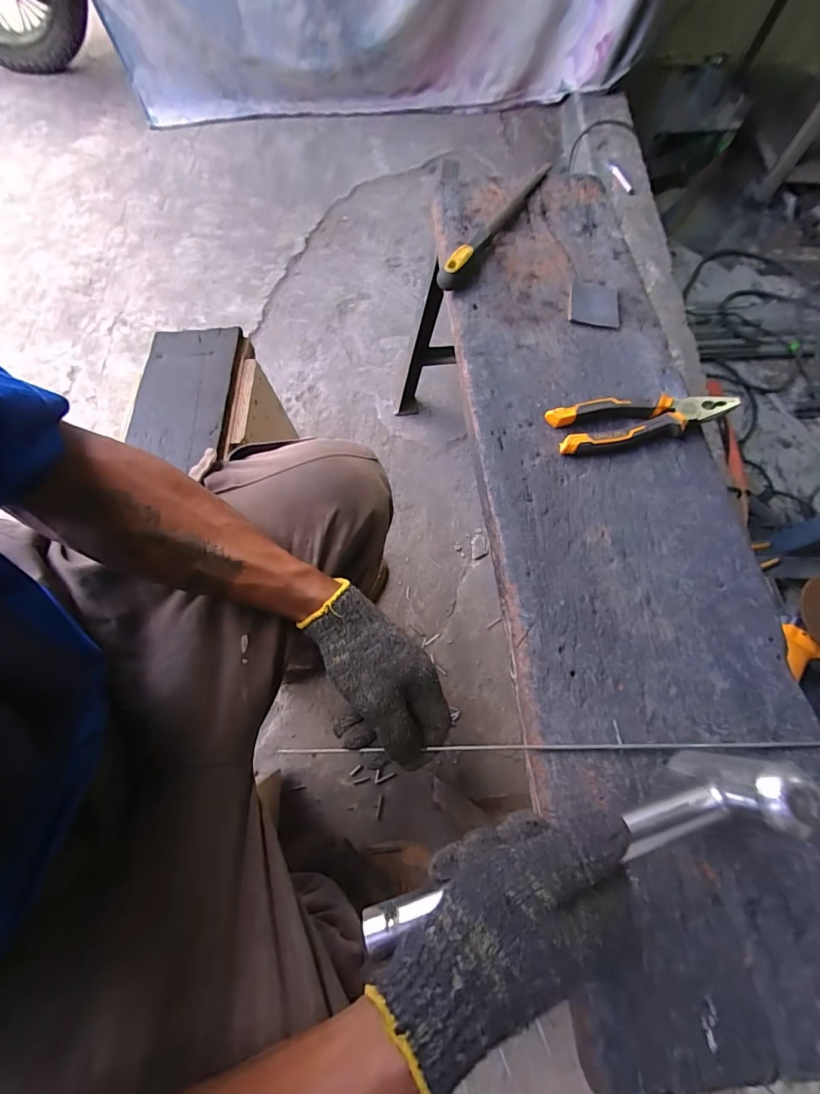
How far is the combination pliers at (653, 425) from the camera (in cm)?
46.8
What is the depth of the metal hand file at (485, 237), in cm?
57.8
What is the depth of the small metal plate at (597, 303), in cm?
55.0
